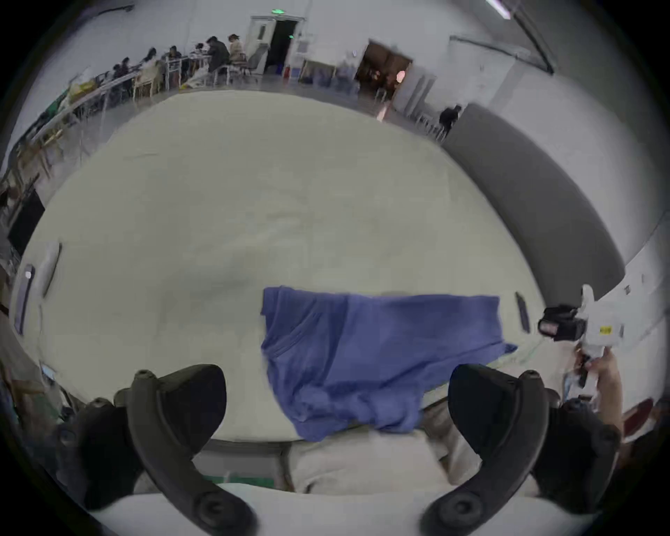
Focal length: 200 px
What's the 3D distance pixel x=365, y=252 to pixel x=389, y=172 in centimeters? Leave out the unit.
39.7
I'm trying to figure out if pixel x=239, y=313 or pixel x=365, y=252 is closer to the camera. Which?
pixel x=239, y=313
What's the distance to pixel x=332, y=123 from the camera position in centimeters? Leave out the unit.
75.1
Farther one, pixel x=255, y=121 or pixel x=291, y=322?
pixel x=255, y=121
